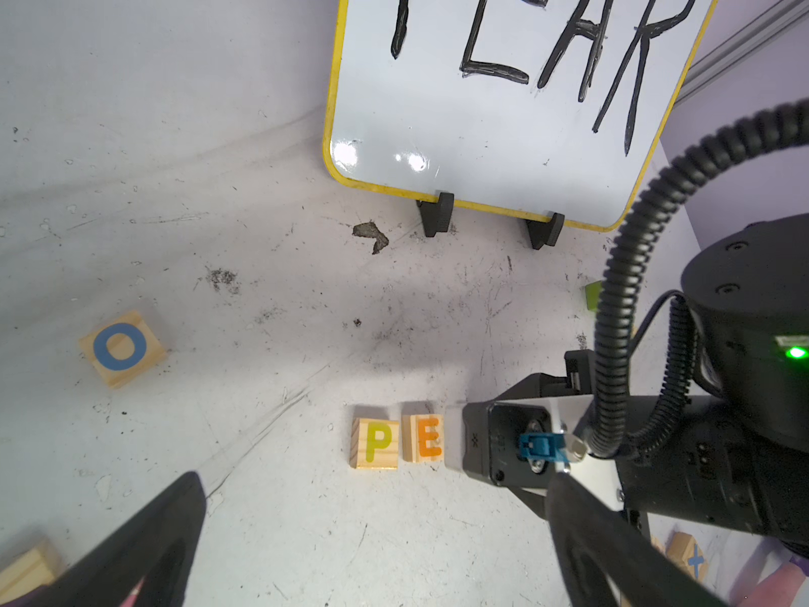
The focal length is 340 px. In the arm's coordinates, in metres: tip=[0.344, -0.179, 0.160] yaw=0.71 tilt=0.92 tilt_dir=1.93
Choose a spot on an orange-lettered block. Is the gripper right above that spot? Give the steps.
Orange-lettered block: pixel (423, 428)
Where the gripper would land: (288, 463)
Error right in the image: about 0.091 m
Error up in the image: about 0.020 m
Image right, in the arm's axes = (cos(yaw), sin(yaw)) = (cos(0.71), sin(0.71)) = (0.758, 0.652)
Image up, in the arm's axes = (-sin(yaw), cos(yaw)) = (-0.652, 0.758)
Move = error right * image right + error up * image up = 0.091 * (0.758, 0.652) + 0.020 * (-0.652, 0.758) = (0.056, 0.074) m
Goal = tip + move = (0.344, -0.179) + (0.056, 0.074) = (0.400, -0.105) m
Length of the move = sqrt(0.056^2 + 0.074^2) = 0.093 m
Lined up (within 0.02 m)? 0.093 >= 0.02, so no
